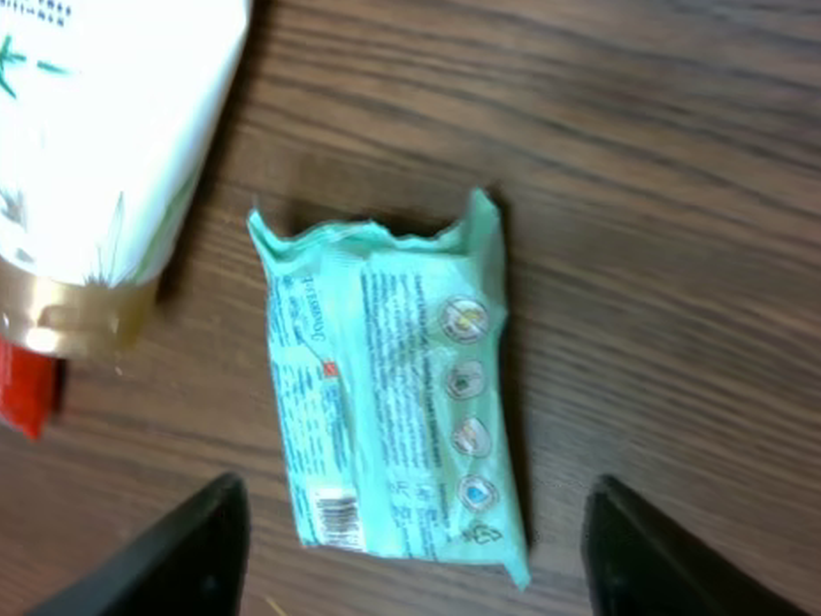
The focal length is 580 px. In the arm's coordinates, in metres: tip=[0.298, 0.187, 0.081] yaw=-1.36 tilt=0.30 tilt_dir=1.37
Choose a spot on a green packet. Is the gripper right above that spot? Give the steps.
Green packet: pixel (386, 314)
Spot straight below the gripper: (480, 353)
Offset right in the image ~ -0.026 m
Offset up in the image ~ 0.010 m
Image right, in the arm's axes = (cos(yaw), sin(yaw)) = (cos(-1.36), sin(-1.36)) = (0.209, -0.978)
Image up, in the arm's axes = (-sin(yaw), cos(yaw)) = (0.978, 0.209)
Move = offset right * image right + offset up * image up = -0.026 * (0.209, -0.978) + 0.010 * (0.978, 0.209) = (0.004, 0.028) m
Goal = tip + move = (0.298, 0.187) + (0.004, 0.028) = (0.302, 0.215) m
Distance to move = sqrt(0.004**2 + 0.028**2) = 0.028 m
Lined up (within 0.02 m)? 0.028 >= 0.02, so no
